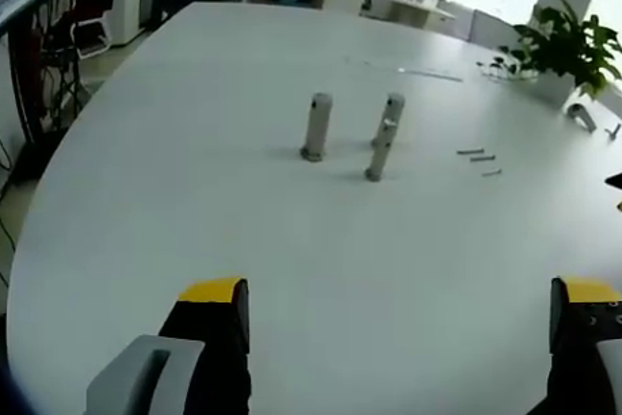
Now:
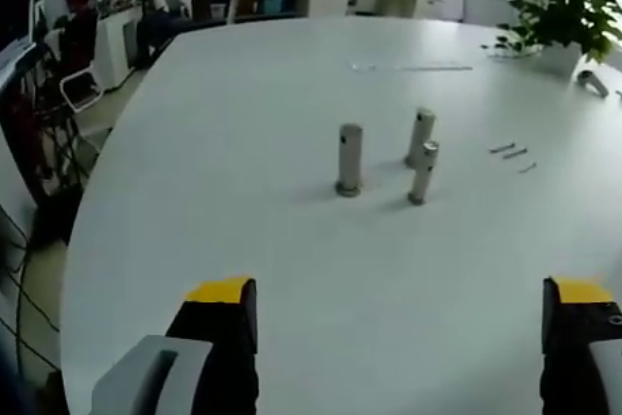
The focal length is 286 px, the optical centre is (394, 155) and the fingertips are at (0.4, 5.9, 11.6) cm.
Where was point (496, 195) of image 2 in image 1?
[453, 189]
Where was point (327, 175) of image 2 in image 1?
[294, 141]
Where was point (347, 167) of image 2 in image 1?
[314, 133]
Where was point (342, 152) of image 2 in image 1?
[311, 118]
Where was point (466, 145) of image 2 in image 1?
[439, 145]
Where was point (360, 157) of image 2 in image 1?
[327, 126]
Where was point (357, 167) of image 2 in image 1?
[323, 135]
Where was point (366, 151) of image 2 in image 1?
[334, 121]
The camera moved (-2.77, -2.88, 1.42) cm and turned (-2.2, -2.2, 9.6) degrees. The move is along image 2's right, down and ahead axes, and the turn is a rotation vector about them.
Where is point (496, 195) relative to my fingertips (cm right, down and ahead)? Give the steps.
Match in image 1: (453, 189)
Lens distortion: too large to triangulate
Depth ~ 28.8 cm
Right of the camera ~ 10.9 cm
Down from the camera ~ 4.3 cm
Offset = (right, down, depth) - fingertips = (10.9, 4.3, 28.8) - (0.4, 5.9, 11.6) = (10.5, -1.6, 17.2) cm
Between the fingers? no
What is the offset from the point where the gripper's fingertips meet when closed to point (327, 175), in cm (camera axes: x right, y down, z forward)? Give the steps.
Match in image 1: (294, 141)
Lens distortion: small
Corrected for the turn = (294, 141) rotated by (2.2, 2.2, -9.6) degrees = (304, 146)
Disparity in y = 146 - 175 = -29 px
Pixels from centre = 146 - 155 = -9 px
Depth = (focal length * move down - pixels from centre * move ahead) / disparity = (286 * (-2.88) - (-9) * 1.42) / (-29) = (-823.68 - (-12.78)) / (-29) = -810.9 / (-29) = 28.0 cm
Right of the camera = (x - centre x) * depth / focal length = (327 - 394) * 28.0 / 286 = -6.6 cm
Down from the camera = (y - centre y) * depth / focal length = (175 - 155) * 28.0 / 286 = 2.0 cm
Offset = (right, down, depth) - fingertips = (-6.6, 2.0, 28.0) - (0.4, 5.9, 11.6) = (-7.0, -3.9, 16.4) cm
Between the fingers? no
